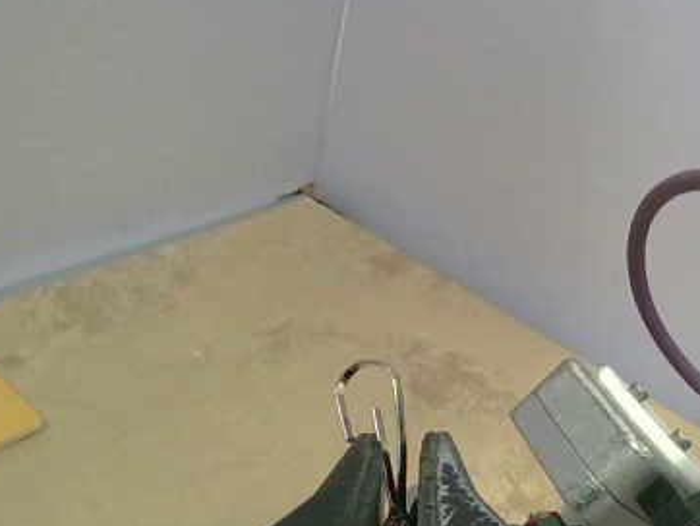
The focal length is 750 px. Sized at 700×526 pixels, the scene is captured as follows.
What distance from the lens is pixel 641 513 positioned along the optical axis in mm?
165

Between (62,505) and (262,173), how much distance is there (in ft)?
1.54

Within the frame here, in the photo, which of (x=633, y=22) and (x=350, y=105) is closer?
(x=633, y=22)

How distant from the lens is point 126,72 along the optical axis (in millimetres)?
683

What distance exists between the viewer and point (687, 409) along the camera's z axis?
69.5cm

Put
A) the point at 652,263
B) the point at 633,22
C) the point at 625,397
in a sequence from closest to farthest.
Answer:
1. the point at 625,397
2. the point at 633,22
3. the point at 652,263

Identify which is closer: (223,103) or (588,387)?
(588,387)

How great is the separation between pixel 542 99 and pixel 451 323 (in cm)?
23.3

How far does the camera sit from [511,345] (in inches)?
28.31

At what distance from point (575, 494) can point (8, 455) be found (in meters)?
0.44

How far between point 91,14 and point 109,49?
33 millimetres

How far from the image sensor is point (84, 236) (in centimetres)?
72.8

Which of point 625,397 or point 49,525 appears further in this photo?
point 49,525

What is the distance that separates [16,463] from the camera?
0.51 meters

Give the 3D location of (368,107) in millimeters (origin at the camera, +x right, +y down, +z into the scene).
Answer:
(23, -174, 866)

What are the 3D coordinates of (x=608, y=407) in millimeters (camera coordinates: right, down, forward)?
(63, 35, 176)

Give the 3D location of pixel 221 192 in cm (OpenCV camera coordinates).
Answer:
(-13.5, -7.4, 83.7)

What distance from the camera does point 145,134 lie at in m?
0.73

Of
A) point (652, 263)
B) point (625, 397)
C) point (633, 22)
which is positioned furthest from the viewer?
point (652, 263)

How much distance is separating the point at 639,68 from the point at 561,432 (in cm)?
55.2

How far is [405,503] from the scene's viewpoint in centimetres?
12.6

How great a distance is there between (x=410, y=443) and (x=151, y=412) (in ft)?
0.64

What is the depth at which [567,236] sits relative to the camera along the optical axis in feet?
2.42
